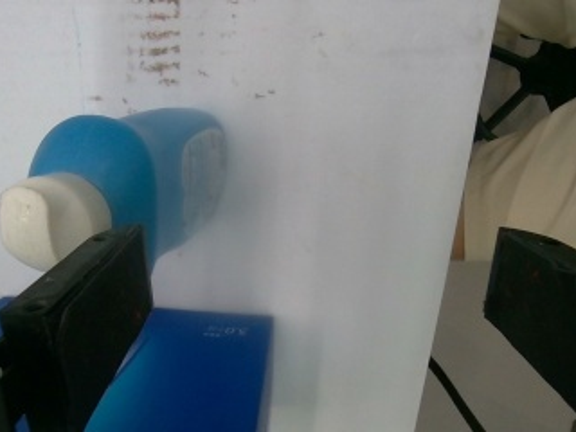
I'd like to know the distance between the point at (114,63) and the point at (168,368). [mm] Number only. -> 227
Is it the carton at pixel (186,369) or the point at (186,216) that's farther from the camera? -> carton at pixel (186,369)
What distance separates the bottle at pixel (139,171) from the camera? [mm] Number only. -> 148
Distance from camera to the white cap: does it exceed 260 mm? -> No.
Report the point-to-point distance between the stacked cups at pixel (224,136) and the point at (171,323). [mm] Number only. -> Not found.
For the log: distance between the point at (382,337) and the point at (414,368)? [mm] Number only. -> 44
